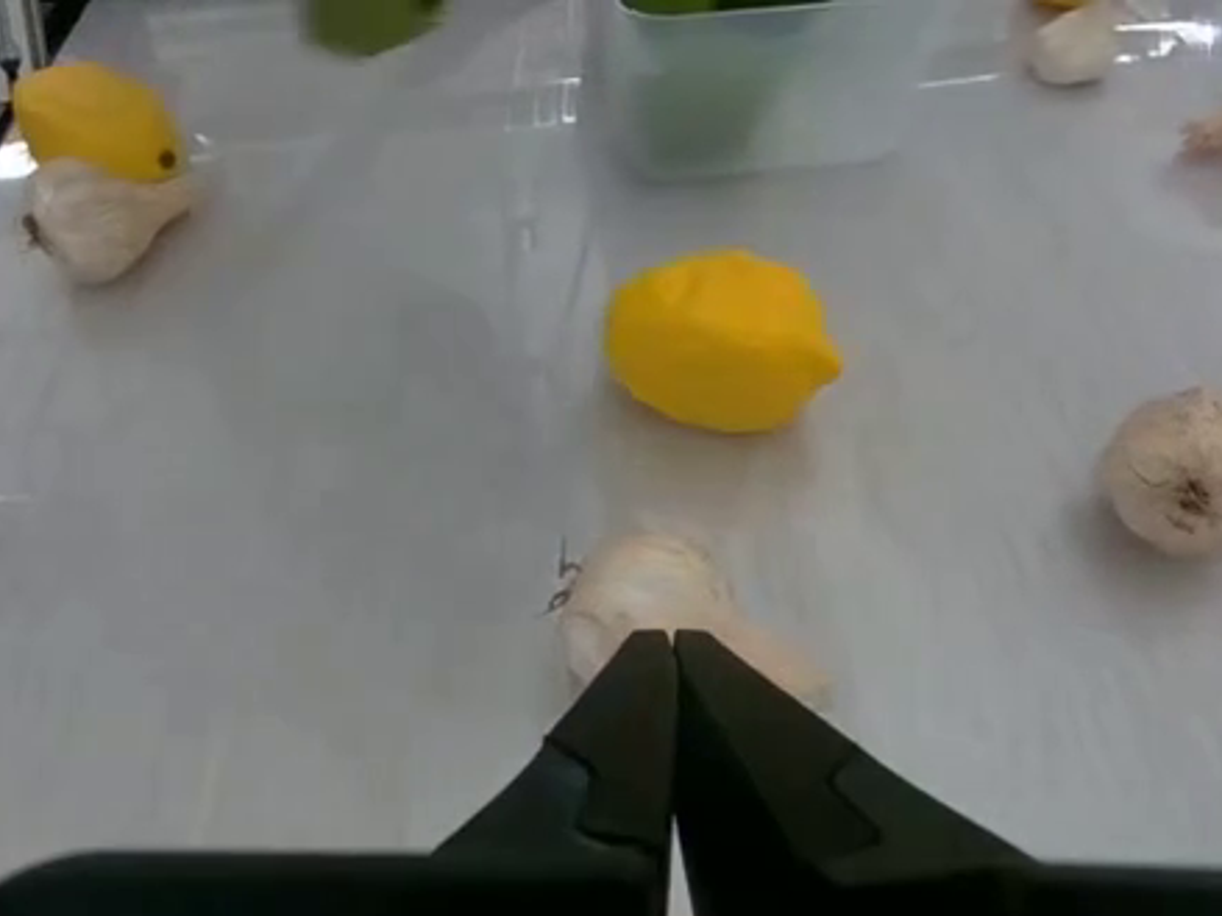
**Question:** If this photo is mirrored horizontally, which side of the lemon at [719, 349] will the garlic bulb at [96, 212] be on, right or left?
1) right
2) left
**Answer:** 1)

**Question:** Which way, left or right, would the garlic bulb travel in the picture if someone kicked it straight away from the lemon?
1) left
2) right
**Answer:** 1)

